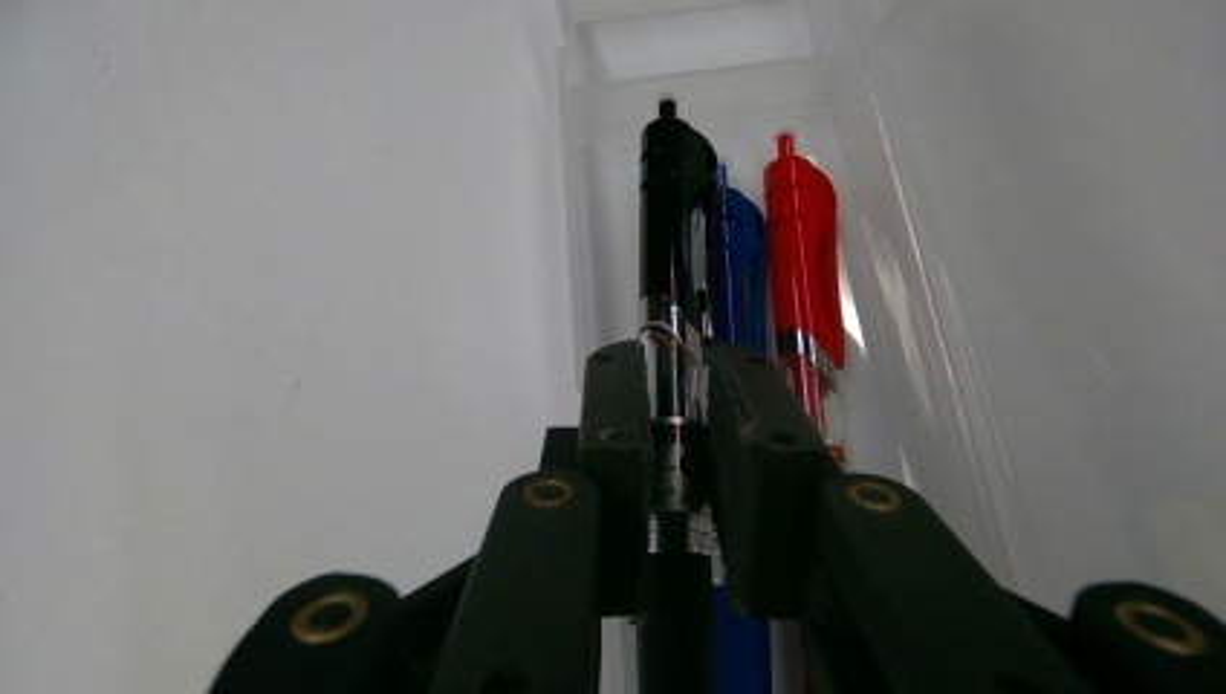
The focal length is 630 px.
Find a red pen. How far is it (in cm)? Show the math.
Pixel: (802, 200)
Edge pixels: (774, 286), (837, 282)
Size in pixels = √((837 - 774)² + (286 - 282)²) = 63 px
True size ≈ 1.4 cm
Distance = focal length × true size / size in pixels = 630 × 1.4 / 63 = 14.0 cm
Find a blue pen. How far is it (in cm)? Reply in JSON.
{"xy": [738, 238], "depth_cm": 14.3}
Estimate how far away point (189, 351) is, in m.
0.16
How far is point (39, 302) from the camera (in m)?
0.17
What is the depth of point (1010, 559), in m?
0.12
